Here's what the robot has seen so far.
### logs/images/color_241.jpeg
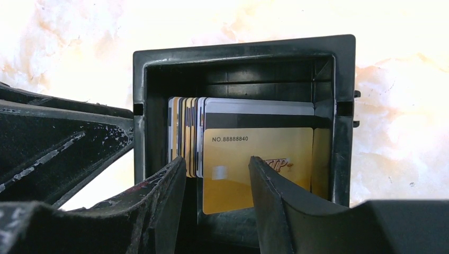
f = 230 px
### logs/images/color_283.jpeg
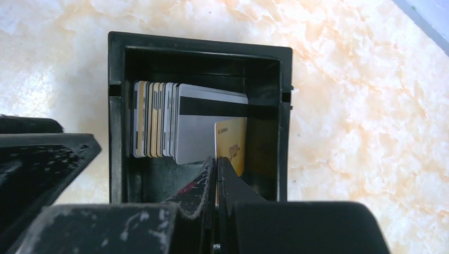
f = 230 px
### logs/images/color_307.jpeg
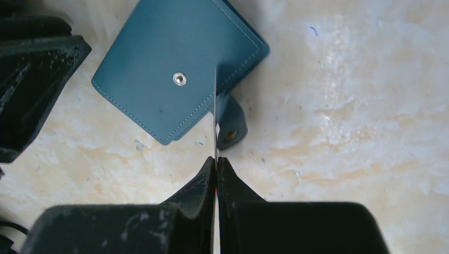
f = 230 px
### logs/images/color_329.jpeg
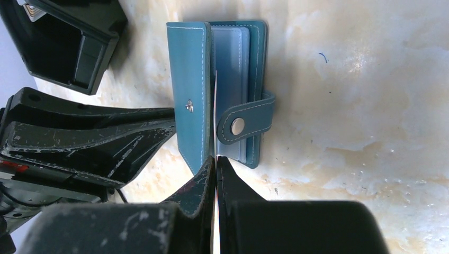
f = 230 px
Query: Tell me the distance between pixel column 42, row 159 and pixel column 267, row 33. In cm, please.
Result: 17.6
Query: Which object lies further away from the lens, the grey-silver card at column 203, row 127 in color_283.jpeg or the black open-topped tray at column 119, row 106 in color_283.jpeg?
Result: grey-silver card
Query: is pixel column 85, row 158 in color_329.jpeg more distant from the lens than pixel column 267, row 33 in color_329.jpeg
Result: Yes
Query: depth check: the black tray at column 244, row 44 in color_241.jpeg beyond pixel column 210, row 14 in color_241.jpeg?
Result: No
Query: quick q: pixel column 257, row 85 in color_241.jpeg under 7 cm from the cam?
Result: No
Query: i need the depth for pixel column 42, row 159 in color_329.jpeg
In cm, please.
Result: 16.1
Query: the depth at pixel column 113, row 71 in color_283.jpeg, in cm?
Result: 13.5
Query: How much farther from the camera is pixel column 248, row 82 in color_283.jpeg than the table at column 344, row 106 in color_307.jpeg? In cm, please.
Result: 6.2
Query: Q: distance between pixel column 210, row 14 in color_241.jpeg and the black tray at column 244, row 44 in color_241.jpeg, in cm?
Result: 10.1
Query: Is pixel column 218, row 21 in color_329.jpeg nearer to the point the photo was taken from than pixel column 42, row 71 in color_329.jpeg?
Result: Yes
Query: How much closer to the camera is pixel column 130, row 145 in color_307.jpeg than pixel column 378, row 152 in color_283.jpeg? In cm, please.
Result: 7.3
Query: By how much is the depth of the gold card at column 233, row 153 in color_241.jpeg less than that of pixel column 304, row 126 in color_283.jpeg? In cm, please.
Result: 11.2
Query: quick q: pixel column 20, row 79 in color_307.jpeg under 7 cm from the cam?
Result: No
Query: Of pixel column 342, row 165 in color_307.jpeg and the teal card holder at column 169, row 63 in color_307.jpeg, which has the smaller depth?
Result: teal card holder at column 169, row 63 in color_307.jpeg
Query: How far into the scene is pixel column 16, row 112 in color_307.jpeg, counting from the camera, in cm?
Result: 13.5
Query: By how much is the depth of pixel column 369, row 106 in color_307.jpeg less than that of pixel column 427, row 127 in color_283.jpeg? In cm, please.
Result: 14.6
